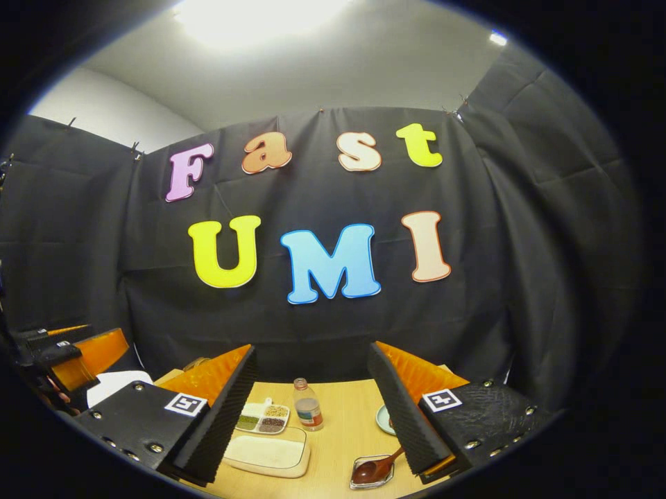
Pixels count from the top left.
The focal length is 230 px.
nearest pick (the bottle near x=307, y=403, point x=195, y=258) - the bottle near x=307, y=403
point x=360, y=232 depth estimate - 848mm
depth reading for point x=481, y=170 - 829mm
